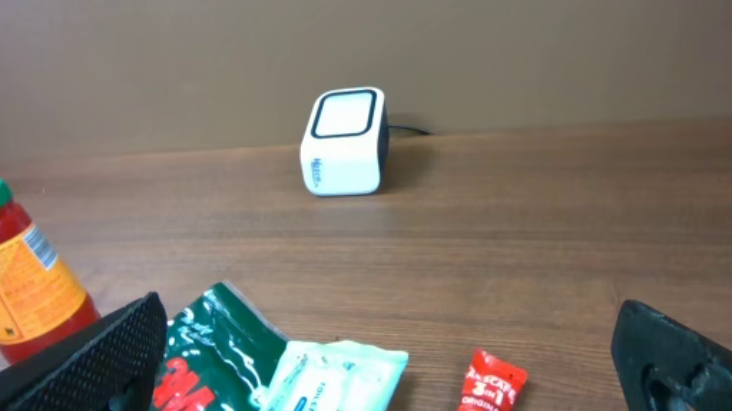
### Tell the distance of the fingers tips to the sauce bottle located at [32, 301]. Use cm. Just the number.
33.5

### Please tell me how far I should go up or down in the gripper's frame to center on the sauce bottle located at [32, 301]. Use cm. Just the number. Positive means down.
15.2

